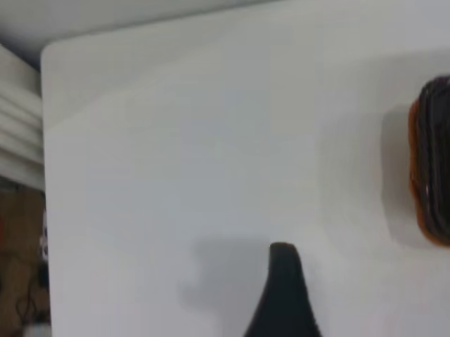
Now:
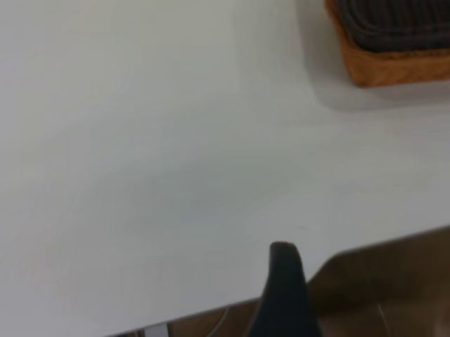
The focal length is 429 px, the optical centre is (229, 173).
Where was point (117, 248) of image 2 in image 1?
out of view
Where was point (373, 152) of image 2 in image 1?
[431, 296]
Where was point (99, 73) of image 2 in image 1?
[192, 190]
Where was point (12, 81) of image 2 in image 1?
[119, 192]
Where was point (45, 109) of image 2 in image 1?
[147, 223]
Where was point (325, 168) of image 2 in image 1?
[386, 307]
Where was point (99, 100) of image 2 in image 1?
[192, 218]
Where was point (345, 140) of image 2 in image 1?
[407, 281]
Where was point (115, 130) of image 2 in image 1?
[205, 248]
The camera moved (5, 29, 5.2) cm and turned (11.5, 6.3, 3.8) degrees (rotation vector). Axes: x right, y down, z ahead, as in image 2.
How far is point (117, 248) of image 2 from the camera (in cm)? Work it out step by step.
Match in image 1: out of view, so can't triangulate
Estimated depth ~ 47.5 cm
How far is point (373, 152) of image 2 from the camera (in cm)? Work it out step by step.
Match in image 1: (431, 296)
Lens distortion: small
With the camera's turn undone = (431, 296) rotated by (-11.5, -6.3, -3.8) degrees = (400, 375)
Shift in y = 375 - 152 = 223 px
Pixels from centre = 375 - 173 = 202 px
Depth = (focal length * move down - pixels from centre * move ahead) / shift = (429 * 29 - 202 * 5.2) / 223 = (12441 - 1050.4) / 223 = 11390.6 / 223 = 51.1 cm
